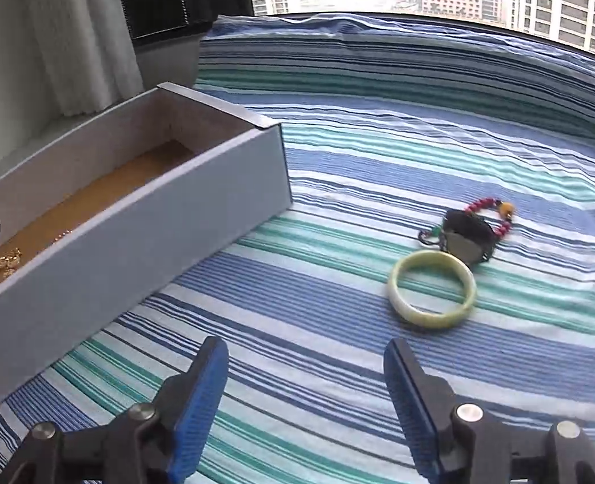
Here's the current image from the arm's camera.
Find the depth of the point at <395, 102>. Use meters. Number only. 0.56
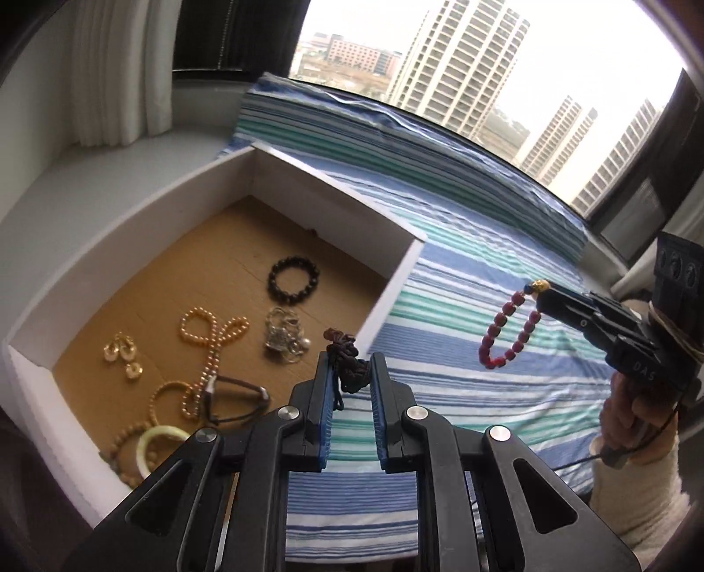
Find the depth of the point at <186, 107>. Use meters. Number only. 0.50
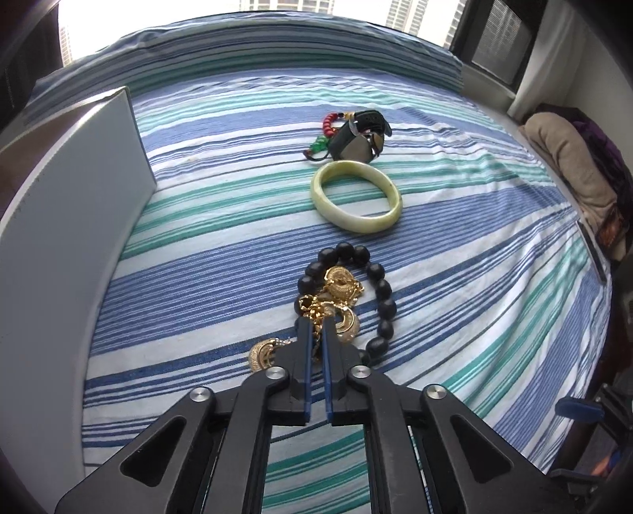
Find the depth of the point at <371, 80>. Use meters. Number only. 0.40
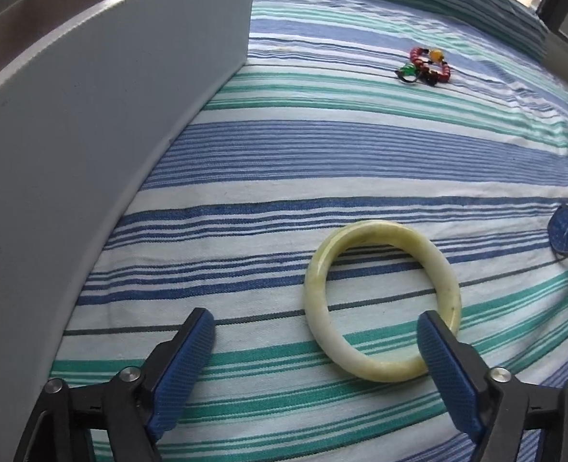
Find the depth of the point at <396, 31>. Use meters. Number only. 0.32
